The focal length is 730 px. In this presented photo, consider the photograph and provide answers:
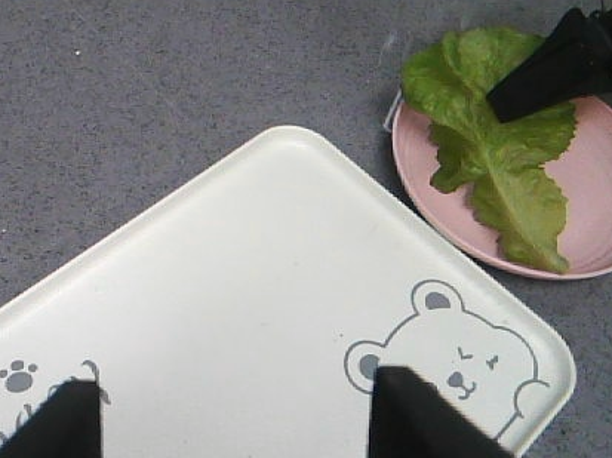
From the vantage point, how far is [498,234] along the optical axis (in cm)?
53.8

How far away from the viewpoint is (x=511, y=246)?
522mm

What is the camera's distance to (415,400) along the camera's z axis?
10.5 centimetres

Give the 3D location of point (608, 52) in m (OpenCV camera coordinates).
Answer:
(0.177, -0.104, 0.461)

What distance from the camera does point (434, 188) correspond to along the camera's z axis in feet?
1.794

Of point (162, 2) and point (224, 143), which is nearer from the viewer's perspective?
point (224, 143)

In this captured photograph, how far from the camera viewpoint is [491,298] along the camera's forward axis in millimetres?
506

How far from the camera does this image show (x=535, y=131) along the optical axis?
0.531 m

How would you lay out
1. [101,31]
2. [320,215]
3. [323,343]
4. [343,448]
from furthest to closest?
[101,31]
[320,215]
[323,343]
[343,448]

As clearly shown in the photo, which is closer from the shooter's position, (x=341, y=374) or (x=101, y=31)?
(x=341, y=374)

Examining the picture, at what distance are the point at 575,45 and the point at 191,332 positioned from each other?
11.48 inches

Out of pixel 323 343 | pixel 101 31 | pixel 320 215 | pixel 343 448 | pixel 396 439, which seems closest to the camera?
pixel 396 439

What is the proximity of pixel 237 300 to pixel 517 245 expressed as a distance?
19.7 centimetres

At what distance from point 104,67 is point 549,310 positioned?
0.372m

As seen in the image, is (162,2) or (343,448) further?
(162,2)

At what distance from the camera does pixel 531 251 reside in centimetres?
51.8

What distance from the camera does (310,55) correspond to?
615 mm

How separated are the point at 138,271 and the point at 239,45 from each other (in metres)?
0.237

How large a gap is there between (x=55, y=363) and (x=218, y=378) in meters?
0.096

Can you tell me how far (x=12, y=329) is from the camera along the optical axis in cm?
42.5

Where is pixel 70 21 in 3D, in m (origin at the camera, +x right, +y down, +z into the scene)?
(-0.192, -0.170, 0.589)

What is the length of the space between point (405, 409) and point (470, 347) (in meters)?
0.396

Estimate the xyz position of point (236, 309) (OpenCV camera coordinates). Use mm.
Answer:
(-44, 51, 464)
